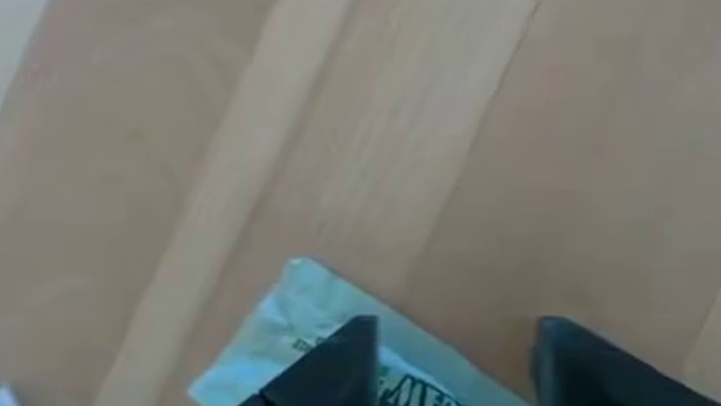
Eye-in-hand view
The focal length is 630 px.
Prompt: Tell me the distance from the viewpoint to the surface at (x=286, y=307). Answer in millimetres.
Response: 112 mm.

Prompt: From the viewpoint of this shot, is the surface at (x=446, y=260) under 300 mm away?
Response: Yes.

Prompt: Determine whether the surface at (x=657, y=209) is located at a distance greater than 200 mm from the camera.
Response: No.

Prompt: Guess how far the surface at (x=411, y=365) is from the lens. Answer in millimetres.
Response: 106 mm.

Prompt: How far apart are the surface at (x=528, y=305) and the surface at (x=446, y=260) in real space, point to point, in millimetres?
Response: 16 mm.

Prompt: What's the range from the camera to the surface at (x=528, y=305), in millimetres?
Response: 104 mm.

